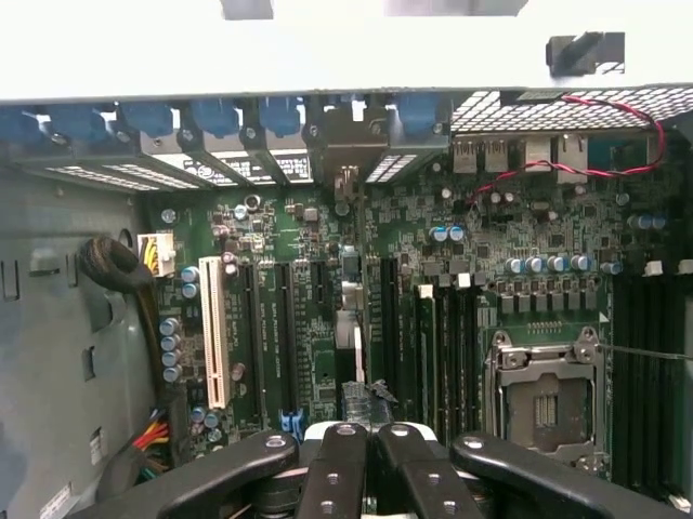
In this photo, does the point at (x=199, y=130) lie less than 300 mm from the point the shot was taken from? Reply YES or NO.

YES

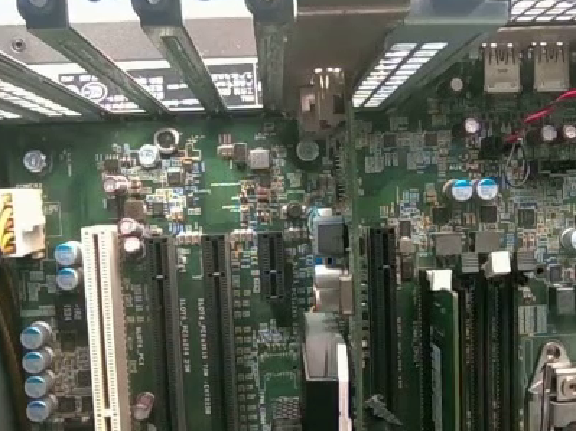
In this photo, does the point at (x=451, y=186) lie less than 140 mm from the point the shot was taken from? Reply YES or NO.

NO

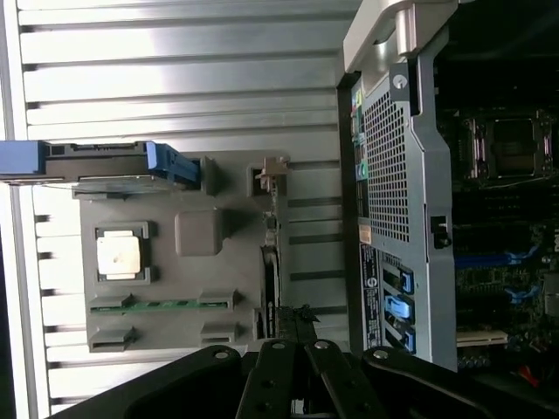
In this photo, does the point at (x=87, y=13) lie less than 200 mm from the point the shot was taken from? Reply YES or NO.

NO

